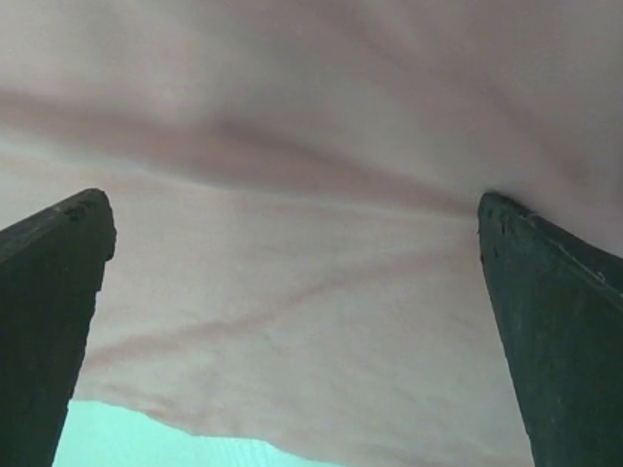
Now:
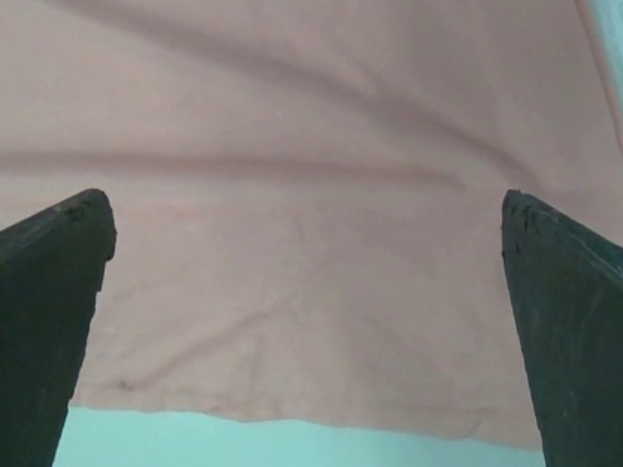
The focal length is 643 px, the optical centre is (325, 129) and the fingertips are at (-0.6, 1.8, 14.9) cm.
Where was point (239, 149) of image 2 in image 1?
[225, 121]
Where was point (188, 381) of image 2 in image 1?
[123, 378]
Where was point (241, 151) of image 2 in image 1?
[226, 123]
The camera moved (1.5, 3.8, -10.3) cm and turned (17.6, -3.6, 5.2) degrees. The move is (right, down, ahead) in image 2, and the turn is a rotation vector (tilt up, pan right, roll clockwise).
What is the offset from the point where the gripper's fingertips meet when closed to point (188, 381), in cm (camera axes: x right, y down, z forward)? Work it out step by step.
Same point in image 1: (123, 378)
Lens distortion: small
With the camera's turn undone = (123, 378) rotated by (-17.6, 3.6, -5.2) degrees = (169, 658)
Shift in y = 658 - 381 = 277 px
Pixels from centre = 658 - 129 = 529 px
Depth = (focal length * move down - pixels from centre * move ahead) / shift = (643 * 3.8 - 529 * (-10.3)) / 277 = (2443.4 - (-5448.7)) / 277 = 7892.1 / 277 = 28.5 cm
Right of the camera = (x - centre x) * depth / focal length = (188 - 325) * 28.5 / 643 = -6.1 cm
Down from the camera = (y - centre y) * depth / focal length = (381 - 129) * 28.5 / 643 = 11.2 cm
Offset = (right, down, depth) - fingertips = (-6.1, 11.2, 28.5) - (-0.6, 1.8, 14.9) = (-5.5, 9.4, 13.6) cm
Would closing now pinch that exact spot? no
